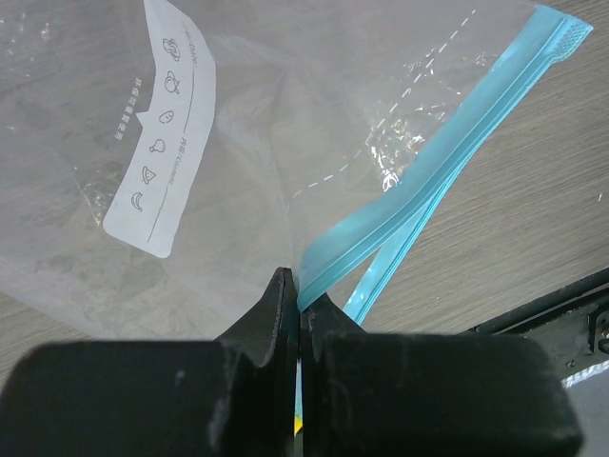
Tell which is farther away: the spot at 220,168 or the spot at 174,18.
the spot at 220,168
Which is the more faraway one, the spot at 85,95 or the spot at 109,397?
the spot at 85,95
distance camera the spot at 109,302
approximately 28.3 cm
What distance is the spot at 478,42 from the camera at?
approximately 27.9 cm
